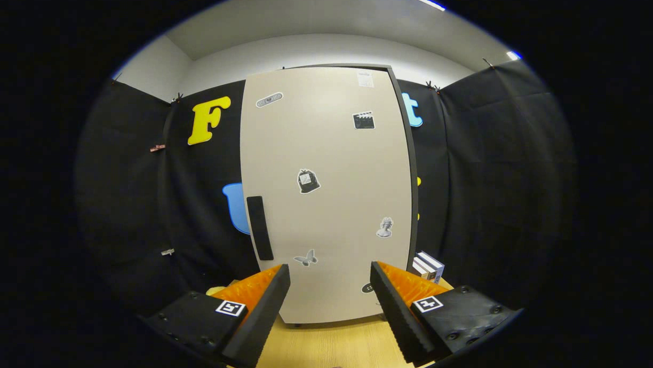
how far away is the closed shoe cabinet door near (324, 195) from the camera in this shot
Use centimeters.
31.6cm
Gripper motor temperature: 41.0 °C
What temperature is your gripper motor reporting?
My gripper motor is reporting 41.0 °C.
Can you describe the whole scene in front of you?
A tall beige door-like panel with a black handle and several stickers stands on a light wooden surface, with my two gripper fingers in front of it. Behind it, black fabric hangs with large colourful letters on it, below a white wall and ceiling.
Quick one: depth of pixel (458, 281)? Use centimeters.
71.5cm
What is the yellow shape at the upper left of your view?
A letter F
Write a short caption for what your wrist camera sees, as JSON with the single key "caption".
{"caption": "A gripper in front of a pale panel with stickers, with colourful letters on black fabric behind it"}
